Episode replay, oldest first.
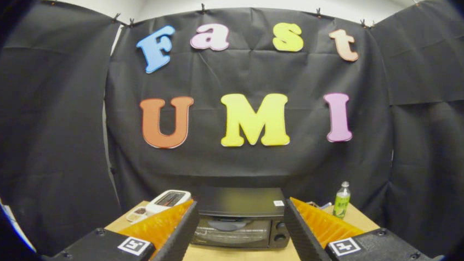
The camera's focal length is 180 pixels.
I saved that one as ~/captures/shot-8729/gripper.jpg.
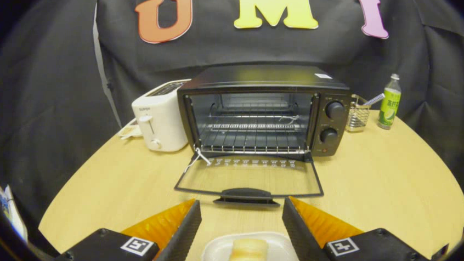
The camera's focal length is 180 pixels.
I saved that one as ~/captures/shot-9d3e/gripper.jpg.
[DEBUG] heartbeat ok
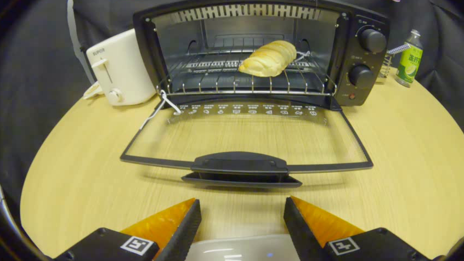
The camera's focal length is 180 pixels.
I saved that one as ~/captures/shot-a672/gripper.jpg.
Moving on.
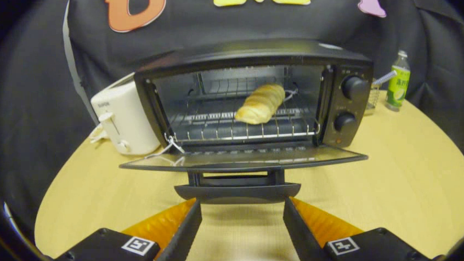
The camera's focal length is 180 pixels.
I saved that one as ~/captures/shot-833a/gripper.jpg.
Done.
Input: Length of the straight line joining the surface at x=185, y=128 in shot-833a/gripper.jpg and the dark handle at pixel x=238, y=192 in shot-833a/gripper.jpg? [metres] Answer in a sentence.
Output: I get 0.202 m.
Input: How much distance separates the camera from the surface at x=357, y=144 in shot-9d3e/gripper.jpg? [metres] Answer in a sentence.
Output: It's about 0.385 m away.
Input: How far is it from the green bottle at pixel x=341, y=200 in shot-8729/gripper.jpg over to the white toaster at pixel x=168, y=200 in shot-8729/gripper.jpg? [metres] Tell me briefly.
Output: 0.685 m or so.
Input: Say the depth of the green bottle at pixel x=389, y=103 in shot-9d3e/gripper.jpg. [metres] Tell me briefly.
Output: Maybe 0.377 m.
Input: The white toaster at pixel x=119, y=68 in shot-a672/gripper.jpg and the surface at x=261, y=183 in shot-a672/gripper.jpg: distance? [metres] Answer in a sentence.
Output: They're about 0.286 m apart.
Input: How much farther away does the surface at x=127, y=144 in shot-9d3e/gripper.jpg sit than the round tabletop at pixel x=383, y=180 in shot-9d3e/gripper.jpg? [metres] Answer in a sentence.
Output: It's 0.226 m farther away.
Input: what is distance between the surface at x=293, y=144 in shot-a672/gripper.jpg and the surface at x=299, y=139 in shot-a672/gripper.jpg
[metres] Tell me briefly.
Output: Roughly 0.013 m.
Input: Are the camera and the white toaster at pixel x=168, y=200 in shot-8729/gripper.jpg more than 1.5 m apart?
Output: no
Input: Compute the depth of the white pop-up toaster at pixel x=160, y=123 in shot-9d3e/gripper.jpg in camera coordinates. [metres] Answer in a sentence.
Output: It's roughly 0.387 m from the lens.
